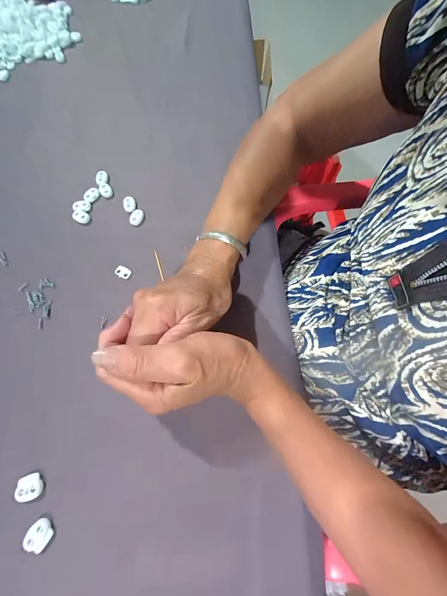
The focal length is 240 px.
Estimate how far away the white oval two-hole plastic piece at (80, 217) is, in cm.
31.3
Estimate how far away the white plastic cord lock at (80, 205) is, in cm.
31.8
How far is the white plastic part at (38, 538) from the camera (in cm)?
20.6
